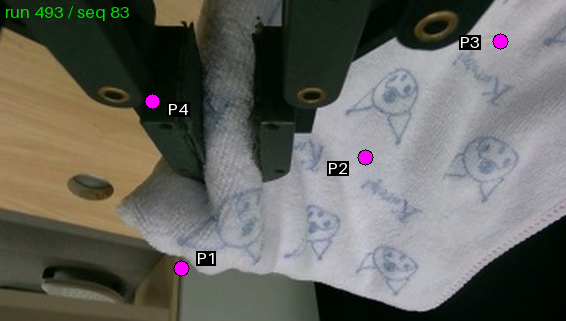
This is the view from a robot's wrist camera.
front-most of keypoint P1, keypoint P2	keypoint P2
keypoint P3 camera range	11.8 centimeters
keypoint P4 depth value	7.2 centimeters
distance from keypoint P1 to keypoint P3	155.7 centimeters
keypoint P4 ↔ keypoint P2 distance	7.4 centimeters
